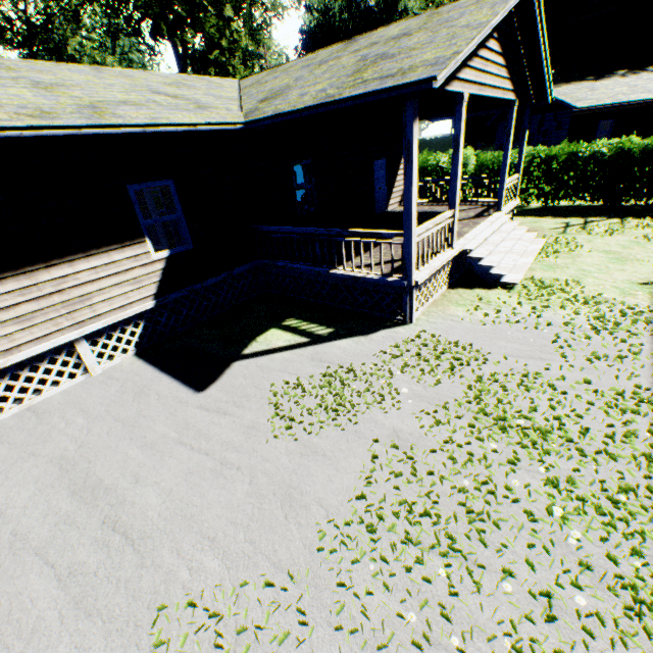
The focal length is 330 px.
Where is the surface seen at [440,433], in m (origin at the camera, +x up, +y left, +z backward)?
(-1.52, -1.62, -4.64)

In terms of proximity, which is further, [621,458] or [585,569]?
[621,458]

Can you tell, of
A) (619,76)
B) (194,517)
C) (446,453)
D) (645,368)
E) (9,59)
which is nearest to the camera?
(194,517)

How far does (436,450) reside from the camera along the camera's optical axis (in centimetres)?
435

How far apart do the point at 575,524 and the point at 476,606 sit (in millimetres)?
1414

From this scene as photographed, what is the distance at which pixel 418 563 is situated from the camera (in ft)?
10.6

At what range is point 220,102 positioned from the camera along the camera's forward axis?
863 cm

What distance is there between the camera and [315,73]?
8.22 m

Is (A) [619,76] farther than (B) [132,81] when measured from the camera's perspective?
Yes

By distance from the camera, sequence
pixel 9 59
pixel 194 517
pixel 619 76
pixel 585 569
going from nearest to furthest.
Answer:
pixel 585 569 → pixel 194 517 → pixel 9 59 → pixel 619 76

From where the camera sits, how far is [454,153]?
7656 millimetres

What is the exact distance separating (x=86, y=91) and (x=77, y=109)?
6.59 feet

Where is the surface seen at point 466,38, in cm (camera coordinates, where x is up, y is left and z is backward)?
(484, -236, -548)

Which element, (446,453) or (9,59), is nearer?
(446,453)

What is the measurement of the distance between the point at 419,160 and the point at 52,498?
20.9m

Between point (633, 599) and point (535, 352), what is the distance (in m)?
3.95

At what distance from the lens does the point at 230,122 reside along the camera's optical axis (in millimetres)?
6883

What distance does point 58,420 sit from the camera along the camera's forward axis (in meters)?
5.84

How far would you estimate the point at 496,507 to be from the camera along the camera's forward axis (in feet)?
11.9

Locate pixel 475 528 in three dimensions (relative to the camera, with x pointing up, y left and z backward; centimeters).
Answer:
(-212, -157, -344)

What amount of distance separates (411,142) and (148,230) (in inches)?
457

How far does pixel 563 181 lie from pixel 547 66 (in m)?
6.62

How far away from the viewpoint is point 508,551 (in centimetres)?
324
